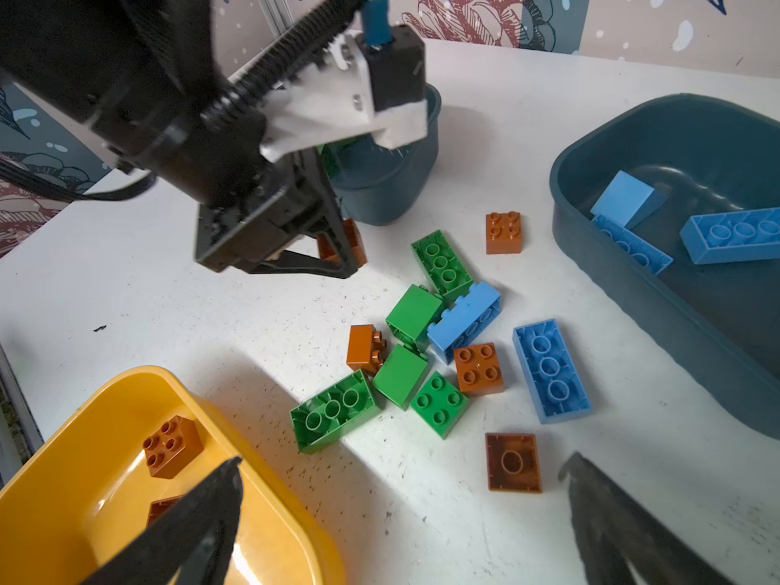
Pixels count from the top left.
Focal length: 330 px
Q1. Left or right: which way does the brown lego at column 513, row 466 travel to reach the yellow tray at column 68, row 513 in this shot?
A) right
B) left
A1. B)

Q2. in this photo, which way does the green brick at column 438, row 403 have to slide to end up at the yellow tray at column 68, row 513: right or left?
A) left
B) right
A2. A)

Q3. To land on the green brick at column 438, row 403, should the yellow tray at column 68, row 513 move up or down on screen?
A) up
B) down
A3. A)

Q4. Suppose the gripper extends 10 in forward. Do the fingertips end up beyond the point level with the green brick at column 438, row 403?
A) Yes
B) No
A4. A)

